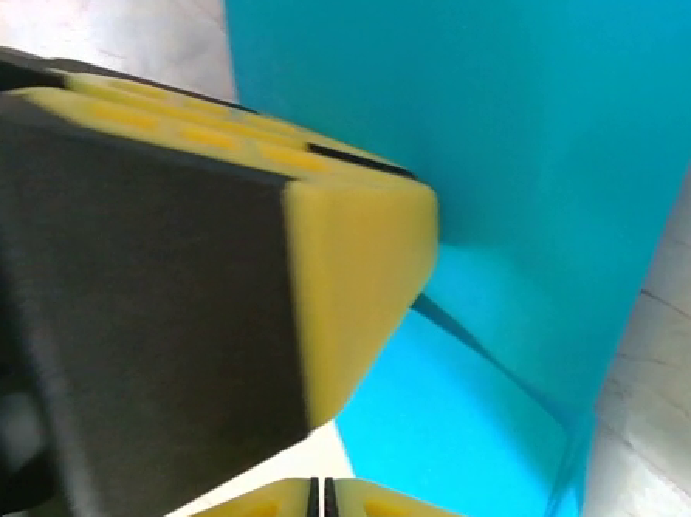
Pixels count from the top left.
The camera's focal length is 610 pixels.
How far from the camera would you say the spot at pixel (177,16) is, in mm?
I'd say 149 millimetres.
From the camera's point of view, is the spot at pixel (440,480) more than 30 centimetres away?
no
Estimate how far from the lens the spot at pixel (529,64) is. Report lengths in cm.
About 9.2 centimetres from the camera.
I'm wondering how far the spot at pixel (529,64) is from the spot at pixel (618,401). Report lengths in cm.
About 5.4 centimetres apart.
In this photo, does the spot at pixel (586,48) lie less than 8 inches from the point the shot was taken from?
yes
